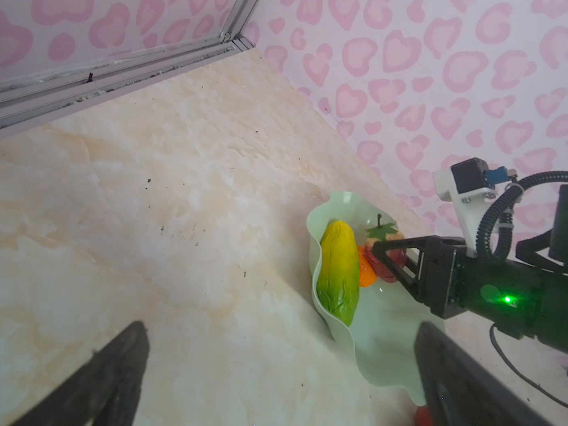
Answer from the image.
Operator: depth of the pale green fruit bowl near column 379, row 336
Robot: 14 inches.
Operator: Give the lateral move that would center the gripper on the pale green fruit bowl near column 379, row 336.
Robot: Right by 5 inches.
Operator: Check the distance from my fingertips to the green-yellow fruit near column 336, row 284.
Robot: 9 inches.
Operator: The strawberry near column 385, row 231 within 7.9 inches of the fingers' ends? (yes/no)
Robot: No.
